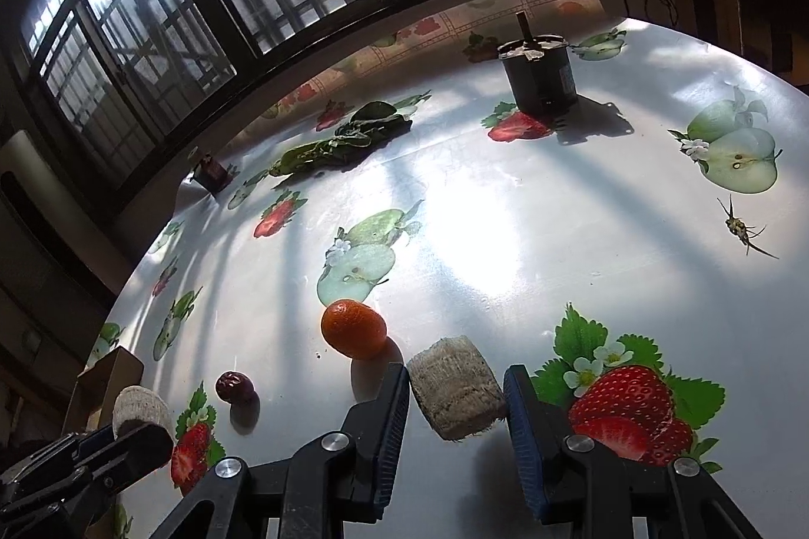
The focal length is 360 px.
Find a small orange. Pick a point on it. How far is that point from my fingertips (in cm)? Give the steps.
Where the fingertips would meet: pixel (455, 378), depth ≈ 12.9 cm
Small orange: pixel (351, 328), depth ≈ 16.5 cm
Ahead = object depth - fingertip depth = 16.5 - 12.9 = 3.6 cm
Right of the fingertips ≈ -4.9 cm
Down from the fingertips ≈ -1.3 cm
Total distance = √(ahead² + right² + down²) = √(3.6² + (-4.9)² + (-1.3)²) = 6.2 cm
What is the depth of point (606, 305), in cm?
15.3
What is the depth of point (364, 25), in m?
0.95
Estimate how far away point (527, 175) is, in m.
0.24
